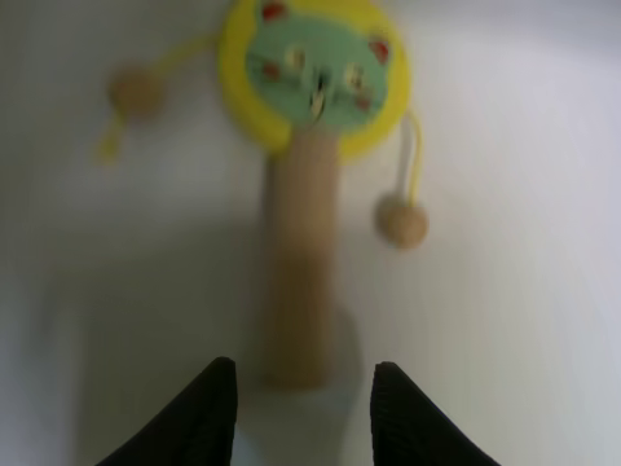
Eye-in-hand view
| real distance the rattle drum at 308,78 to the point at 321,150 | 23 millimetres |
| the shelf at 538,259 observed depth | 157 millimetres |
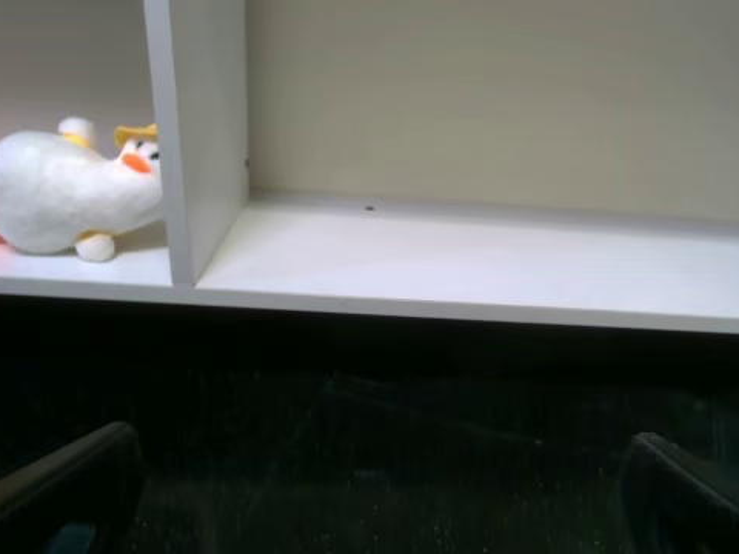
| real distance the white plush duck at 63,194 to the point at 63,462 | 291 millimetres |
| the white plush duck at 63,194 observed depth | 318 millimetres |
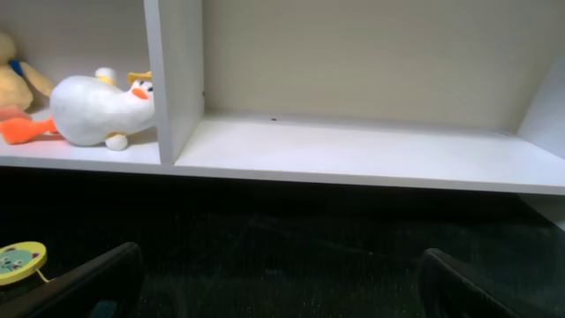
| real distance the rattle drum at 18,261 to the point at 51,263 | 28 millimetres |
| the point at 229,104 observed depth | 507 millimetres |
